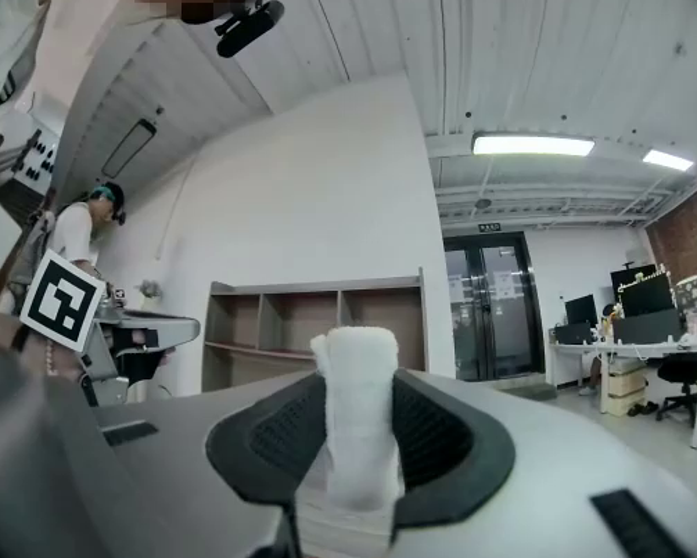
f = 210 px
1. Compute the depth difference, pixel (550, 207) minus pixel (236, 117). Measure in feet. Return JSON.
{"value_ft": 3.6}
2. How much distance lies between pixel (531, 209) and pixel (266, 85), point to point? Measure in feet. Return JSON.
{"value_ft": 13.8}
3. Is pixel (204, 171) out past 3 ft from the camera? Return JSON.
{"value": true}
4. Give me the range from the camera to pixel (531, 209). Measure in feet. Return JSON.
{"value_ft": 9.2}
